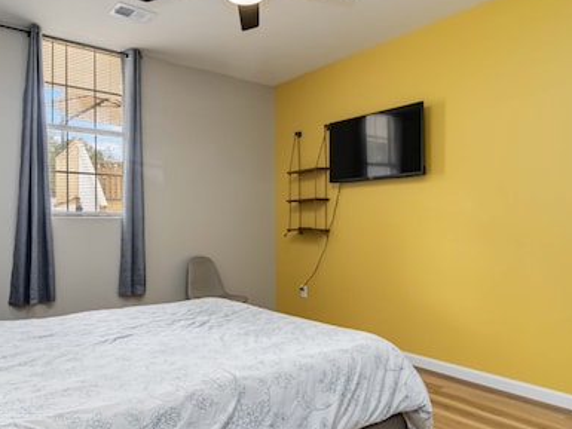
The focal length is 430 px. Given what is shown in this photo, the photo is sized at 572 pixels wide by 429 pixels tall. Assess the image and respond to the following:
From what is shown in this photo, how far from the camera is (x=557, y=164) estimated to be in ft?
10.3

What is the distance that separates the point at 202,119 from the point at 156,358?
3.29 metres

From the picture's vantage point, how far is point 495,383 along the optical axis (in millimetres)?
3286

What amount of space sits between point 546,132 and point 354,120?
1513 mm

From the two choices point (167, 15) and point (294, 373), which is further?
point (167, 15)

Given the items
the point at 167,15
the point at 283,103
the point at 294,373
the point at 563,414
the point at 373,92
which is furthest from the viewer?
the point at 283,103

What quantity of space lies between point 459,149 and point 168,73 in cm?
273

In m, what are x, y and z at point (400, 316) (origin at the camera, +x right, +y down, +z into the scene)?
(0.98, 0.91, 3.87)

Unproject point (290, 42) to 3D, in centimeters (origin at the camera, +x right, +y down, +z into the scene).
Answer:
(1, -151, 398)

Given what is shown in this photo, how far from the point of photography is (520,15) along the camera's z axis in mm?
3349

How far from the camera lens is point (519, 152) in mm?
3303

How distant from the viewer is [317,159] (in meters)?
4.67

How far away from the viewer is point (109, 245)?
3.78 m

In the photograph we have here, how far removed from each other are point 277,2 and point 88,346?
106 inches

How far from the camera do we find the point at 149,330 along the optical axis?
7.05 feet

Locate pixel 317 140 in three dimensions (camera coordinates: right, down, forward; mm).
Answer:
(298, -764, 4676)

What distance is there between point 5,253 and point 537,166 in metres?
4.00

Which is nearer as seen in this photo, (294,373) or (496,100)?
(294,373)

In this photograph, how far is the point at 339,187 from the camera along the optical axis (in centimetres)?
443

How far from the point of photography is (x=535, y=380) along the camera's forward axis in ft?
10.2

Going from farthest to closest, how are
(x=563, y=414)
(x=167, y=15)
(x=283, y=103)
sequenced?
(x=283, y=103) > (x=167, y=15) > (x=563, y=414)

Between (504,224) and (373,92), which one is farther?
(373,92)

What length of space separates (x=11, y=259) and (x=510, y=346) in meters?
3.86
